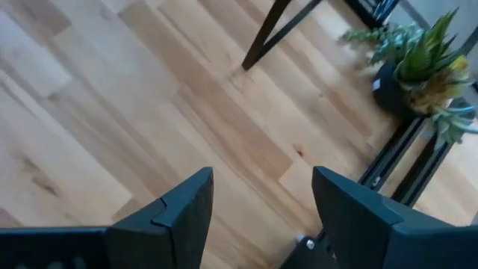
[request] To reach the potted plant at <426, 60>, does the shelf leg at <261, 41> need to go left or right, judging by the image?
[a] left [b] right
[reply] b
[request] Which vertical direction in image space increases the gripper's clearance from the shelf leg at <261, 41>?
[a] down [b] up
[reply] a
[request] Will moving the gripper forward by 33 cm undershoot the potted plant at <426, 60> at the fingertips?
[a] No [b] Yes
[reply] a
